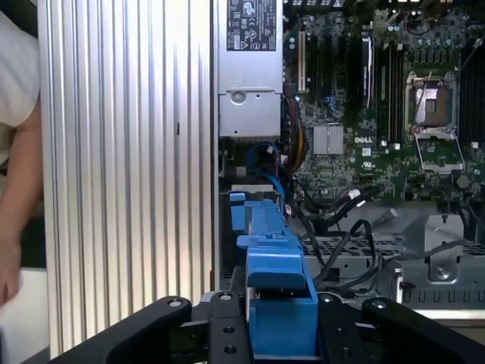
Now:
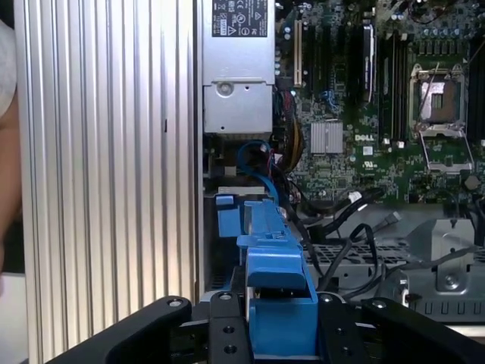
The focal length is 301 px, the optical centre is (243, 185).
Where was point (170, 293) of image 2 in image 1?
[182, 285]
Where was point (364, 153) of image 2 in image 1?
[363, 154]
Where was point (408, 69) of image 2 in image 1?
[403, 76]
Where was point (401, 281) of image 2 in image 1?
[396, 270]
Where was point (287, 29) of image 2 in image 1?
[292, 40]
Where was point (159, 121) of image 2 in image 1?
[172, 125]
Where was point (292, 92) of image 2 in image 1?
[297, 98]
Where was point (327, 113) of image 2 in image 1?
[329, 117]
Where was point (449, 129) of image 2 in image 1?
[441, 132]
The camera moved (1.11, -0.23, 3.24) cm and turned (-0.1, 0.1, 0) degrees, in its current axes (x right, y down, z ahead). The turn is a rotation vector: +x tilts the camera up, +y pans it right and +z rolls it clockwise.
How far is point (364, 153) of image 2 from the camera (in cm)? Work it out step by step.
In image 1: (363, 154)
Lens distortion: small
Without the rotation = (363, 154) rotated by (0.1, -0.1, 0) degrees = (362, 153)
Parallax in x = 362 - 364 = -2 px, too small to triangulate
Depth ≈ 41.6 cm
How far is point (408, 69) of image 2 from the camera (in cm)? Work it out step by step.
In image 1: (403, 76)
Lens distortion: small
Without the rotation = (403, 76) rotated by (0.1, -0.1, 0) degrees = (402, 76)
Parallax in y = 76 - 69 = 7 px, too small to triangulate
Depth ≈ 40.5 cm
